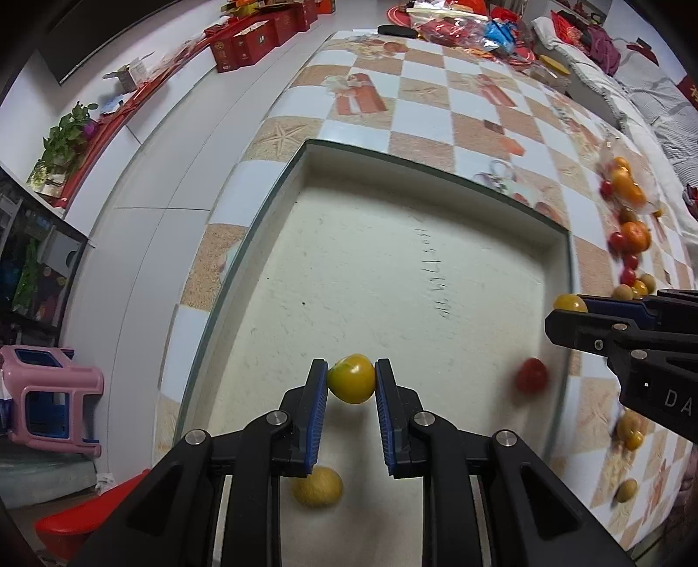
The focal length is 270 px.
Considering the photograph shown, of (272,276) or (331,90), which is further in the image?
(331,90)

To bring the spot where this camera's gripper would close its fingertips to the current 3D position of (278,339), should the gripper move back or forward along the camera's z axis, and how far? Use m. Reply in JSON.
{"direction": "forward", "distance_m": 0.028}

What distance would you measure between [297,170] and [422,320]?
0.432 feet

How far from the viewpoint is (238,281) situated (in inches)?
5.72

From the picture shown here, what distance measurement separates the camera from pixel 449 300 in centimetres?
16.6

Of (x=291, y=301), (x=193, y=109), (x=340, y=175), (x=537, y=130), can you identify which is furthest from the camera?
(x=193, y=109)

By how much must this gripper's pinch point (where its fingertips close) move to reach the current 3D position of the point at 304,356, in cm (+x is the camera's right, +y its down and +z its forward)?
(-2.8, 0.0, 2.5)

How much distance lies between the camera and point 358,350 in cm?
15.6

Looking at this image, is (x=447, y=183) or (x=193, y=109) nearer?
(x=447, y=183)

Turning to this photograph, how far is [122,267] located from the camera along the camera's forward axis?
79.7cm

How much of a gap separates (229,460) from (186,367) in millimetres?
118

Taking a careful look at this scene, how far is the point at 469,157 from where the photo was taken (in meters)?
0.21

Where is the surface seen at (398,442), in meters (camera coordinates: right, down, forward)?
(0.014, 0.044, 0.072)

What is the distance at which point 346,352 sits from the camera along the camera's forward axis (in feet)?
0.51

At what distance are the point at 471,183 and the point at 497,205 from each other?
2.7cm

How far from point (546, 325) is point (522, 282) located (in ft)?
0.20

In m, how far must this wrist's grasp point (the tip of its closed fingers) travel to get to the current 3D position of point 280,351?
0.05

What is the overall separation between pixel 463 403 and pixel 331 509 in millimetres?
106

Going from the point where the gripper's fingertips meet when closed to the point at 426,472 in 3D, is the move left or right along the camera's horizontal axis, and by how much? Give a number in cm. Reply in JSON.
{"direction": "right", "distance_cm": 2.2}

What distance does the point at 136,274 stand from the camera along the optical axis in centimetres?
78.6

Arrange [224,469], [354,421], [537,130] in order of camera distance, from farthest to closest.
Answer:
[537,130]
[354,421]
[224,469]

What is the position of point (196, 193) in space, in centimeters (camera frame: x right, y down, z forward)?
(-61.1, -41.2, 87.9)

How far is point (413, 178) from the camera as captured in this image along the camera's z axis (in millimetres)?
172

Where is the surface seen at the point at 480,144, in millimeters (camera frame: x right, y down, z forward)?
(129, -154, 217)

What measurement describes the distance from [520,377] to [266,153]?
0.857 ft

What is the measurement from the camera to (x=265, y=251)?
0.550 ft
